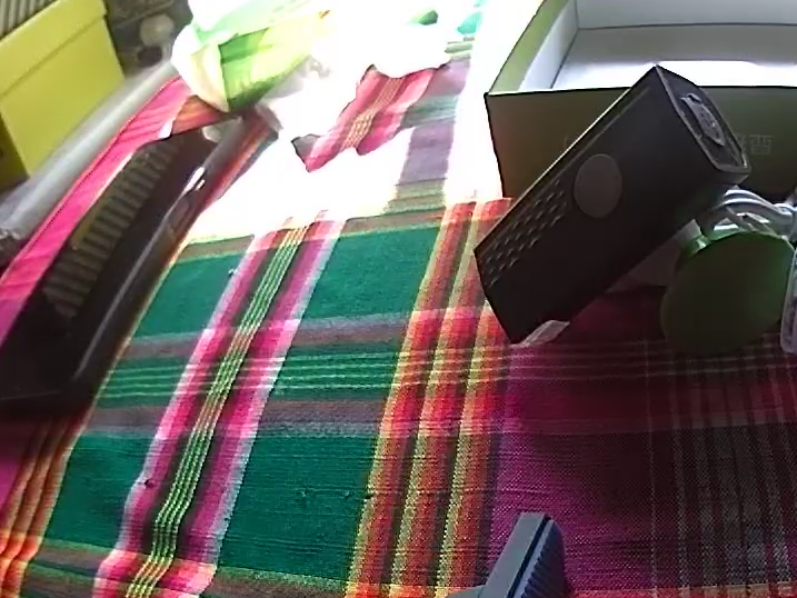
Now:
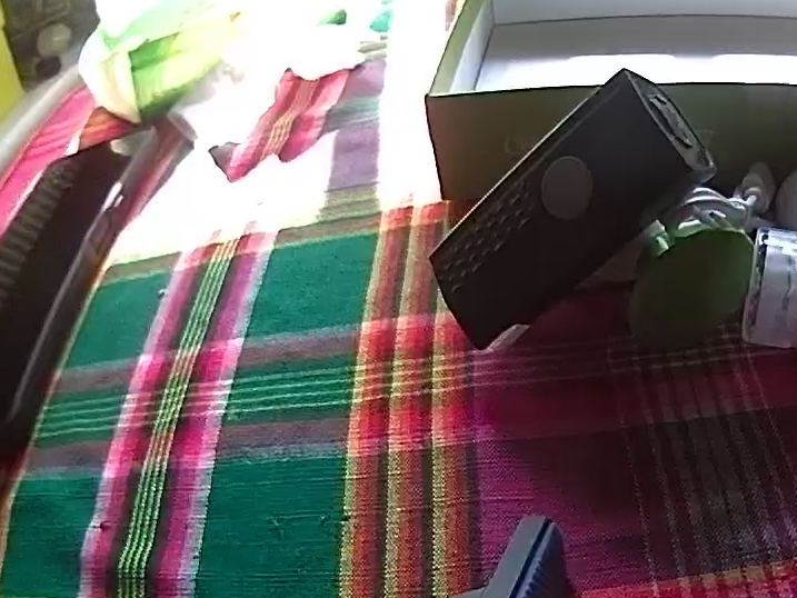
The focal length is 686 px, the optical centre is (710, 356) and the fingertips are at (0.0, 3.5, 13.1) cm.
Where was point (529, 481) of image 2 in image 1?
[547, 476]
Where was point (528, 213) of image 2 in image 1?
[562, 210]
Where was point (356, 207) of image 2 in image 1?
[422, 201]
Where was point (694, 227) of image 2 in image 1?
[729, 230]
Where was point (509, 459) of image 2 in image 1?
[531, 453]
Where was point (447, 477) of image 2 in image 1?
[469, 465]
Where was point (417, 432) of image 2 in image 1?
[447, 420]
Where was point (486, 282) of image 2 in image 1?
[521, 277]
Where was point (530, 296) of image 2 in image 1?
[562, 292]
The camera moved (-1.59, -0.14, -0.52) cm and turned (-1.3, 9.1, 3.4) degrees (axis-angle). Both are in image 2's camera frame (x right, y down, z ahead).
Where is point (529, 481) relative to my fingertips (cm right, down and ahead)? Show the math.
Match in image 1: (547, 476)
Lens distortion: small
Without the rotation = (547, 476) rotated by (1.3, -9.1, -3.4) degrees = (435, 479)
Parallax in x = 435 - 529 = -94 px
Pixels from centre = 435 - 710 = -275 px
Depth = (focal length × move right - pixels from centre × move ahead) / parallax = (686 × (-1.59) - (-275) × (-0.52)) / (-94) = (-1090.74 - 143) / (-94) = -1233.74 / (-94) = 13.1 cm
Right of the camera ≈ -3.6 cm
Down from the camera ≈ 2.5 cm
From the fingertips = (right, down, depth) - fingertips = (-3.6, 2.5, 13.1) - (0.0, 3.5, 13.1) = (-3.6, -1.0, 0.0) cm
If I closed now, would that point be between the fingertips? maybe
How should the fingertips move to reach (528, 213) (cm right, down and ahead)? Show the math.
Match in image 1: (562, 210)
Lens distortion: small
Without the rotation = (562, 210) rotated by (1.3, -9.1, -3.4) degrees = (432, 199)
Parallax in x = 432 - 528 = -96 px
Pixels from centre = 432 - 710 = -278 px
Depth = (focal length × move right - pixels from centre × move ahead) / parallax = (686 × (-1.59) - (-278) × (-0.52)) / (-96) = (-1090.74 - 144.56) / (-96) = -1235.3 / (-96) = 12.9 cm
Right of the camera ≈ -3.6 cm
Down from the camera ≈ -2.8 cm
From the fingertips = (right, down, depth) - fingertips = (-3.6, -2.8, 12.9) - (0.0, 3.5, 13.1) = (-3.6, -6.3, -0.2) cm
If I closed now, would that point be between the fingertips? no
